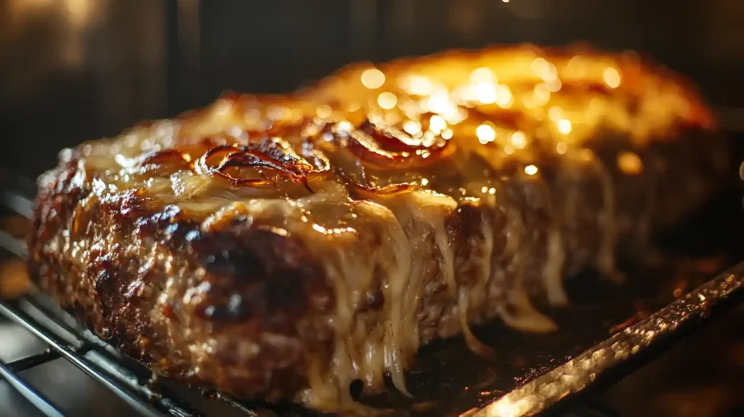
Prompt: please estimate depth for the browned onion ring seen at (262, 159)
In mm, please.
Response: That's 327 mm.

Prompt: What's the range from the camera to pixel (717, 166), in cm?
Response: 44 cm or so.

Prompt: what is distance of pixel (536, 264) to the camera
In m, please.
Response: Approximately 0.37 m.

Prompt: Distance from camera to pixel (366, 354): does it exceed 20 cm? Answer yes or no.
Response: Yes

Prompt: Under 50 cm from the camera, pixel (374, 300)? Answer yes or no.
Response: Yes

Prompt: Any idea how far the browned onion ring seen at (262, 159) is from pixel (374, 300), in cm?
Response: ~5 cm

